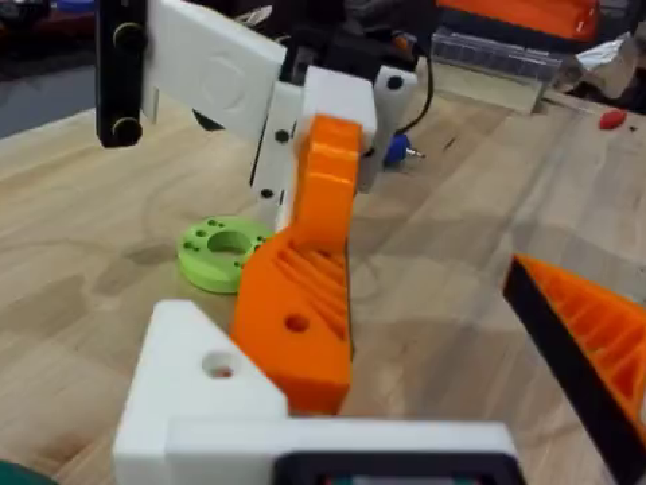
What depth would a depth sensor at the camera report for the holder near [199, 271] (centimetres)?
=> 39.7
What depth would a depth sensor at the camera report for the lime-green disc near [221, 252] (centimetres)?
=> 44.2
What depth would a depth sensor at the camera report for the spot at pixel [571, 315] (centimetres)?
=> 13.9
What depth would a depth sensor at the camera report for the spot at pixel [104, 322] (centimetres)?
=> 36.4
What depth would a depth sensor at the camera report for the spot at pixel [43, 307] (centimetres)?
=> 36.9
